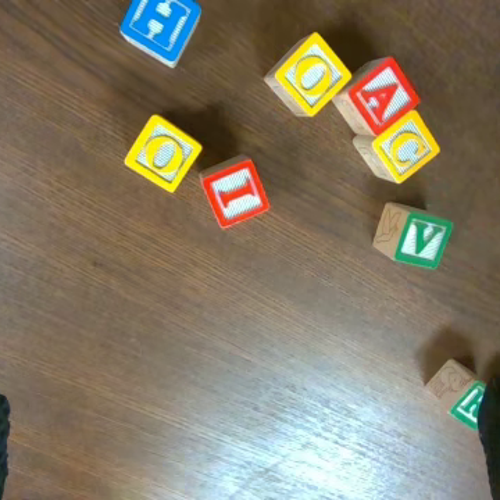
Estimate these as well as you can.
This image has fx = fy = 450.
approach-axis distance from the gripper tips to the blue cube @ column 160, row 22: 17.2 cm
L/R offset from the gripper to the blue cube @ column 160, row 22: left by 3.3 cm
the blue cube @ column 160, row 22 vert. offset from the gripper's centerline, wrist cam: up by 7.6 cm
